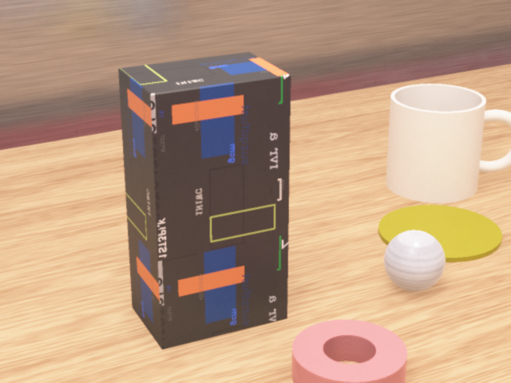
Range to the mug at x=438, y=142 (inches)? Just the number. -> 31.7
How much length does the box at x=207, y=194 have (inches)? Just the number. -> 7.0
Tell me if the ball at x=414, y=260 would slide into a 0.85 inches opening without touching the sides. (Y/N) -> N
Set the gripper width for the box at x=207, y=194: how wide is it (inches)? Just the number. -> 4.2
